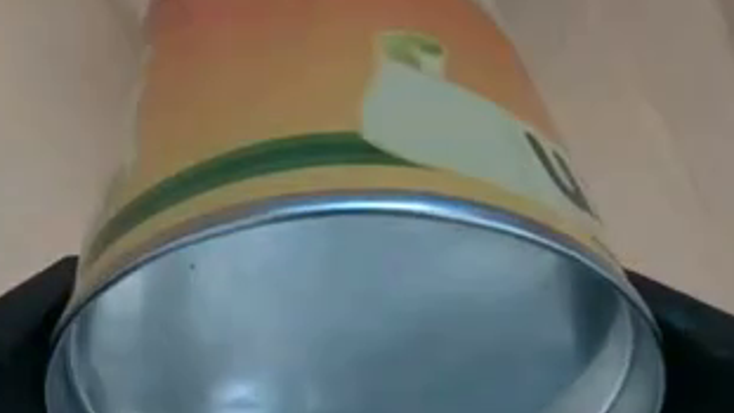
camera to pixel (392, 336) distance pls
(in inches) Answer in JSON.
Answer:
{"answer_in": 3.8}
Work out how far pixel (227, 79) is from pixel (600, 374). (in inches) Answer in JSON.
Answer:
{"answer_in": 2.2}
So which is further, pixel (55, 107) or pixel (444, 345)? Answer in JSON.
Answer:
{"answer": "pixel (55, 107)"}
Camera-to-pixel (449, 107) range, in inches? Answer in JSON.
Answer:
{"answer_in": 3.1}
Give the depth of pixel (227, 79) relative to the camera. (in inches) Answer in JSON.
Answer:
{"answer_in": 3.3}
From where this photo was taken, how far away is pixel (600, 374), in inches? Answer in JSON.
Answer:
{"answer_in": 3.8}
